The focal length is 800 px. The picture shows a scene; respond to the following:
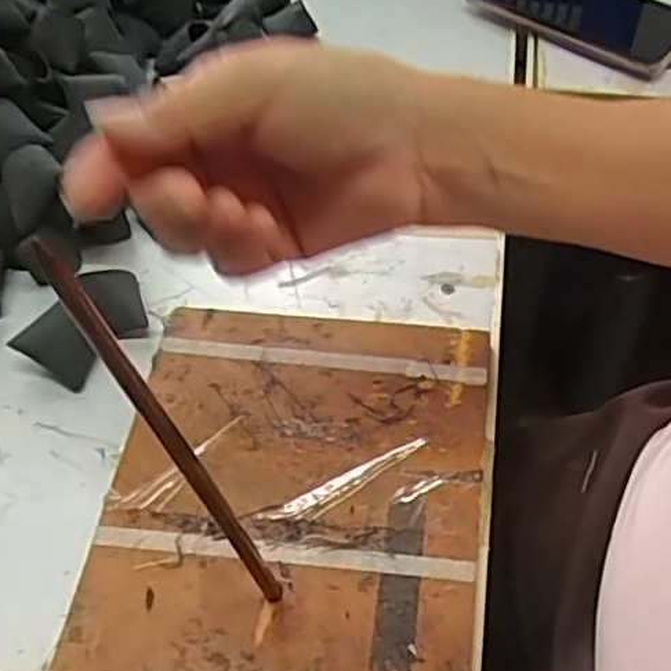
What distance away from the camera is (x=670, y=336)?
99.2 centimetres

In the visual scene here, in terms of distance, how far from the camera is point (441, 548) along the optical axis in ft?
1.18

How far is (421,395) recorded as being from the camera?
40.9 cm

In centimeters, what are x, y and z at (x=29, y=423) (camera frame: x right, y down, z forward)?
(-16.0, 4.7, 43.7)

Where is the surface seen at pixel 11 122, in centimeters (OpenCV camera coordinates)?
(-18.4, -12.2, 48.2)

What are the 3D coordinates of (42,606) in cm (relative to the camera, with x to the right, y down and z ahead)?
(-13.3, 12.4, 37.5)

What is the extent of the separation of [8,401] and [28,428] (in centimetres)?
2.2

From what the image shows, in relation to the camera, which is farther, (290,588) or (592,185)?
(290,588)

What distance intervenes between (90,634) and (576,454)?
0.858 ft

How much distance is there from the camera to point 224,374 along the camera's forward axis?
1.408 feet

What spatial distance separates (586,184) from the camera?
0.30 meters

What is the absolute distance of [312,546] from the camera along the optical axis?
1.208 ft

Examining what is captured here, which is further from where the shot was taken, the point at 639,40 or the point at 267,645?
the point at 639,40

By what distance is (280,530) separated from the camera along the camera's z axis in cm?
37.4

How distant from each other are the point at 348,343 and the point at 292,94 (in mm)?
197

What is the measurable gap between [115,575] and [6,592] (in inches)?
2.16

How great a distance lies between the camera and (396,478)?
382mm

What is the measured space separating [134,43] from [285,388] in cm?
31.3

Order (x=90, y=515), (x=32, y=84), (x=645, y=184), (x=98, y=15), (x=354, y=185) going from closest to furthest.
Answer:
(x=354, y=185)
(x=645, y=184)
(x=90, y=515)
(x=32, y=84)
(x=98, y=15)

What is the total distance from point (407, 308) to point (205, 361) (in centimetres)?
11.7

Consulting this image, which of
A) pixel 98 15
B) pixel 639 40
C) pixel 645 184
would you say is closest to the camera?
pixel 645 184

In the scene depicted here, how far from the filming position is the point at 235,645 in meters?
0.35
